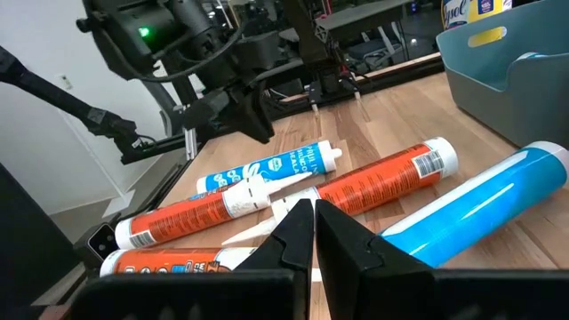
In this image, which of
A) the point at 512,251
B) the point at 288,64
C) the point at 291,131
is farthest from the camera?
the point at 288,64

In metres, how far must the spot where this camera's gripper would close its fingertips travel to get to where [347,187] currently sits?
0.228

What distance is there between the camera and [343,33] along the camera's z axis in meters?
1.144

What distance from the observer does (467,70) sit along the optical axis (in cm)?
51.4

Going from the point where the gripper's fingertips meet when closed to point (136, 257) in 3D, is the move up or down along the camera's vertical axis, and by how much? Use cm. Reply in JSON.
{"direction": "down", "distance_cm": 9.7}

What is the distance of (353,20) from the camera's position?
1131 millimetres

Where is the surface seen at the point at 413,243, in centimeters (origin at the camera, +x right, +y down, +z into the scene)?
(10.0, 6.6, 23.2)

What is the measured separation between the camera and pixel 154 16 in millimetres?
300

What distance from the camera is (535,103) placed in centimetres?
30.1

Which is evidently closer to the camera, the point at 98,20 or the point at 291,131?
the point at 98,20

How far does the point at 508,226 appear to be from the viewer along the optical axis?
0.273 metres

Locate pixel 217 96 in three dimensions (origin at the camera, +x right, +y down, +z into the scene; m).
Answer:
(-0.078, -0.070, 0.315)

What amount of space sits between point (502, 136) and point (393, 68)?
44.2 centimetres

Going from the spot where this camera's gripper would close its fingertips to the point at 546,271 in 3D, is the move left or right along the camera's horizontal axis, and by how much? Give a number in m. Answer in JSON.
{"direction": "right", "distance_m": 0.021}

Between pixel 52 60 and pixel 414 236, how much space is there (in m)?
3.306

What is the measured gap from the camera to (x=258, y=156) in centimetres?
61.5

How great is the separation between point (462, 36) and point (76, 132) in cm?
321.6

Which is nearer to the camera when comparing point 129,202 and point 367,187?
point 367,187

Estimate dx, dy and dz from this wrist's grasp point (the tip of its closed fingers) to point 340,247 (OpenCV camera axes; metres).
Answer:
(0.002, 0.003, -0.038)

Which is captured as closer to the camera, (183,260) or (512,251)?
(512,251)

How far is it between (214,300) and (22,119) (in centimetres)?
356.9

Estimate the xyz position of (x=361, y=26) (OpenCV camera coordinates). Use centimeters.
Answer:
(28.7, -53.4, 114.1)

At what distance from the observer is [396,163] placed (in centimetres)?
33.3

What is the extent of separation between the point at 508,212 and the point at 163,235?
0.411 meters

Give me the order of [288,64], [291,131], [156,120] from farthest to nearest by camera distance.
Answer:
[156,120]
[288,64]
[291,131]

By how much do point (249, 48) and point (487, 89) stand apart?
1.016ft

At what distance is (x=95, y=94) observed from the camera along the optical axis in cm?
280.8
